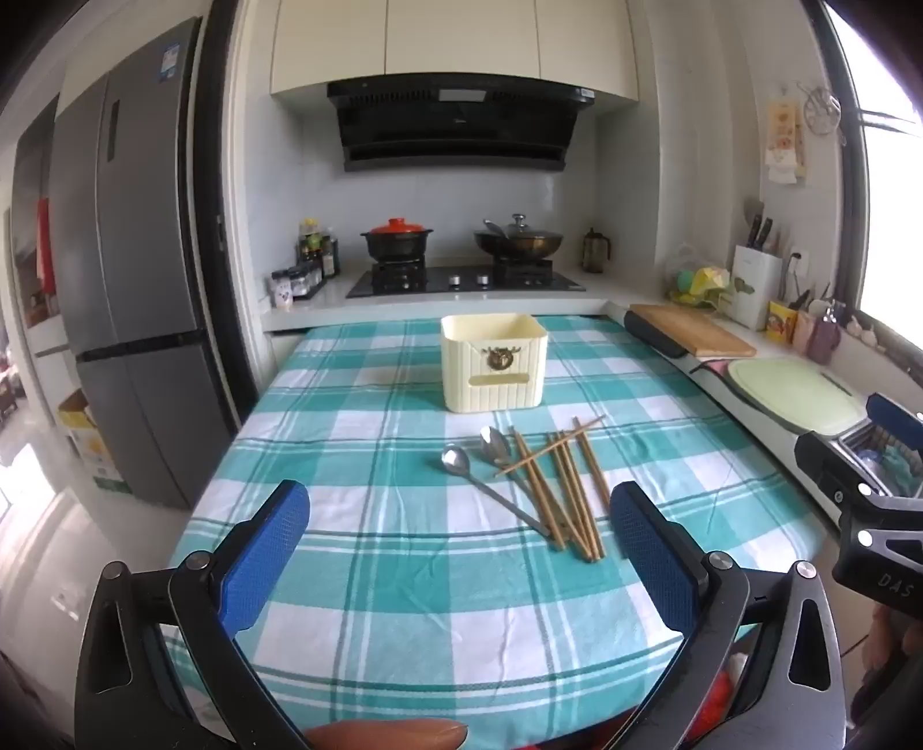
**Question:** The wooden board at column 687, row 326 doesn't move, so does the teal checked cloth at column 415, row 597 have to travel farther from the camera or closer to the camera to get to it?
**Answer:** farther

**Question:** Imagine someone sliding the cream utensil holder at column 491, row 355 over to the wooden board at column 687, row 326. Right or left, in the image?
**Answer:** right

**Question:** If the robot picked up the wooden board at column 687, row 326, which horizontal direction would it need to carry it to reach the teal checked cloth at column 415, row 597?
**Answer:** left

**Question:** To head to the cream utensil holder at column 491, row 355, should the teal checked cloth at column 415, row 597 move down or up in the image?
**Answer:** up

